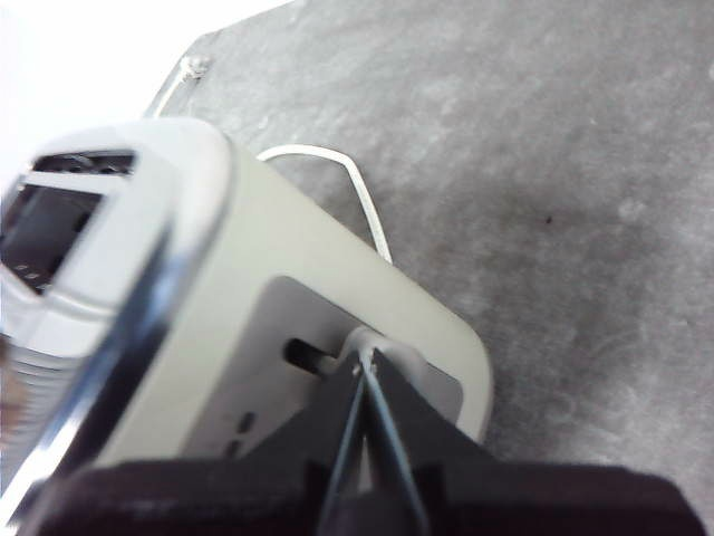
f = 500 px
So how far away from us is the spot at pixel 243,106 in this picture? I need it in centimeters.
61.8 centimetres.

The spot at pixel 445,53 or the spot at pixel 568,75, farther from camera?
The spot at pixel 445,53.

What distance separates the spot at pixel 348,309 from the camera? I need it in centimeters.
15.6 centimetres.

Tell me how far into the scene the spot at pixel 408,510 sits, measured from the camera. I need it in centimeters.
7.8 centimetres.

the depth at the spot at pixel 588,248? I need it in centimeters.
25.0 centimetres.

How far is the spot at pixel 627,322 located from the spot at pixel 568,75? I need it in centimeters.
16.7 centimetres.

